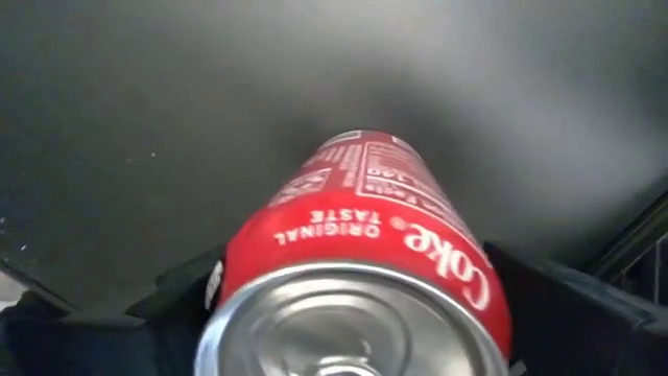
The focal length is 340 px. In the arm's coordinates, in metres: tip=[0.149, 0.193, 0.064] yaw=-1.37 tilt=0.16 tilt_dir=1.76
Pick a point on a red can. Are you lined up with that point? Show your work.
Red can: at (360, 210)
Going straight down, the gripper lands at: (377, 183)
Gap right in the image ≈ -0.001 m
Gap up in the image ≈ 0.027 m (measured parallel to the ground, though from here the point appears below the landing spot)
Image right, in the arm's axes = (cos(yaw), sin(yaw)) = (cos(-1.37), sin(-1.37)) = (0.199, -0.980)
Image up, in the arm's axes = (-sin(yaw), cos(yaw)) = (0.980, 0.199)
Move = gap right × image right + gap up × image up = -0.001 × (0.199, -0.980) + 0.027 × (0.980, 0.199) = (0.026, 0.006) m
Target = tip + move = (0.149, 0.193) + (0.026, 0.006) = (0.175, 0.199) m
Length of the move = √(0.026² + 0.006²) = 0.027 m
Lined up (within 0.02 m)? 0.027 ≥ 0.02, so no
